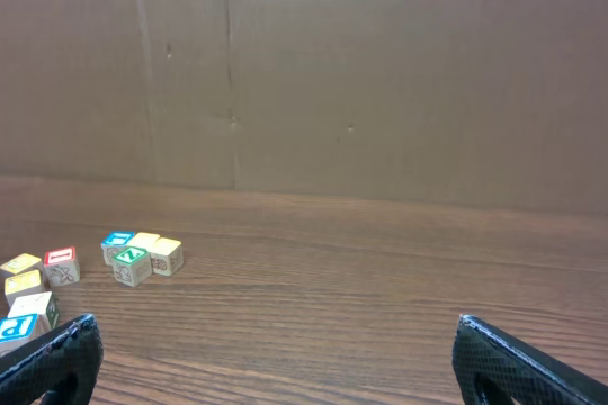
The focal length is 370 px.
1. Determine if the end effector, advanced 23 centimeters along its pointing direction, would still be short of the pale block located at 19,330. True or false?
False
2. Horizontally speaking, is the small wooden block located at 132,271 right of the tool tip? True or false?
False
3. How far ahead along the tool axis is the small wooden block located at 132,271 from the TCP (cm)?
Approx. 25.7 centimeters.
